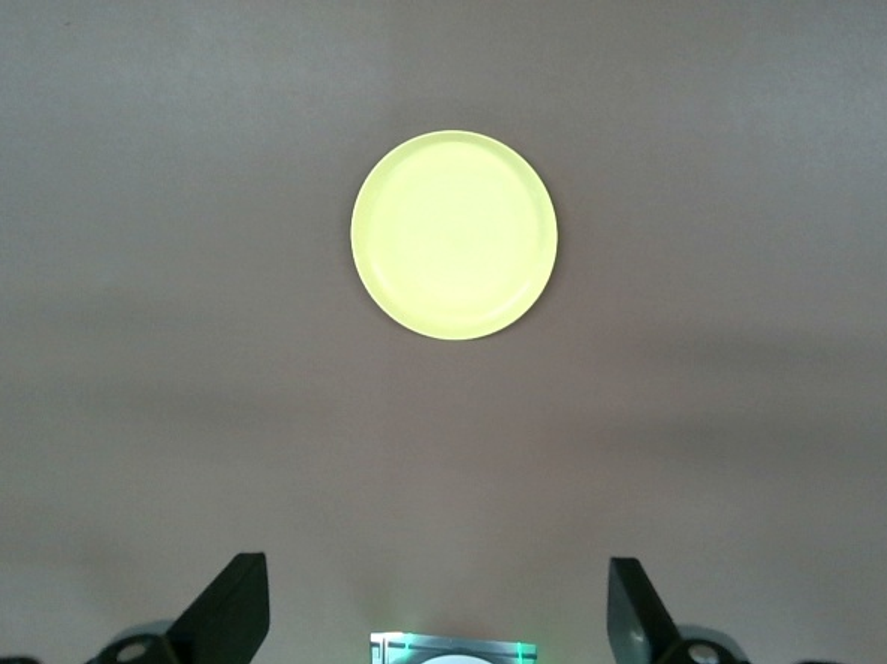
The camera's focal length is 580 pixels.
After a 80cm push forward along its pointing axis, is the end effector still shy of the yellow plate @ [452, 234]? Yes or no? No
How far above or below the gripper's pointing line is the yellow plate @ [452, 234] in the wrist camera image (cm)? 13.3cm up
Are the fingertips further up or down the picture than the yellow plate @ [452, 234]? Down
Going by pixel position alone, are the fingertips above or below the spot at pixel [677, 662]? Above
